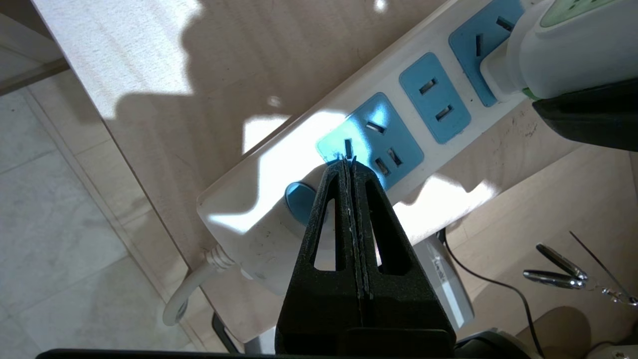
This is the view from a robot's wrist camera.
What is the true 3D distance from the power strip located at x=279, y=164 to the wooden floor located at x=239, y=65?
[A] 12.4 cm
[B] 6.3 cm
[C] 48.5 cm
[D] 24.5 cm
B
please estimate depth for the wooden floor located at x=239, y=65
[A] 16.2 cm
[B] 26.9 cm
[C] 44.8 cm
A
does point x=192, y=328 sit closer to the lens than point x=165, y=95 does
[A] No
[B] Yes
A
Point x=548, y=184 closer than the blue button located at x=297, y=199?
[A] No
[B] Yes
A
